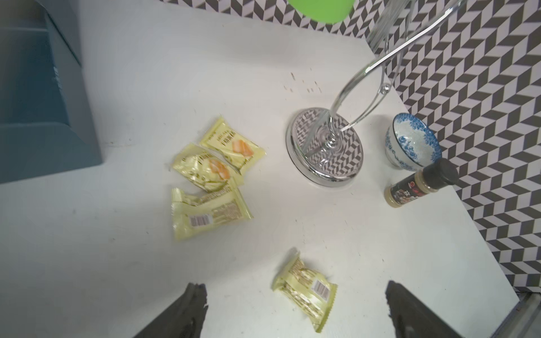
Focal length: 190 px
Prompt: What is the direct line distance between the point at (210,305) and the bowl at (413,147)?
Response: roughly 17.4 inches

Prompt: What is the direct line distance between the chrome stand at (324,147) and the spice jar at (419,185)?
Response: roughly 6.2 inches

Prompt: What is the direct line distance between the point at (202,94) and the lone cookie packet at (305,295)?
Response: roughly 12.7 inches

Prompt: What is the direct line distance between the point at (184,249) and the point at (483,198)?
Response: roughly 25.0 inches

